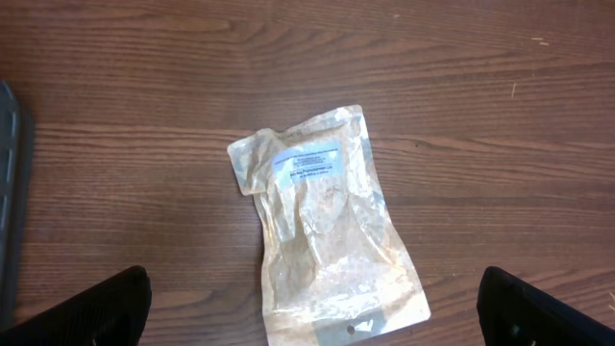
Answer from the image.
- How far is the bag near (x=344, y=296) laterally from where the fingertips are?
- right 3.4 cm
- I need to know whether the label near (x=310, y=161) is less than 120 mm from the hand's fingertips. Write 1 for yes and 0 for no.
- 0
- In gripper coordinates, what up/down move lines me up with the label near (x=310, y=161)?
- down 5.2 cm
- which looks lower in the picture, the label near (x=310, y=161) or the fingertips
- the fingertips
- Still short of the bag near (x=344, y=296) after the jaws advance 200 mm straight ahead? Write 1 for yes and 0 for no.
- 0
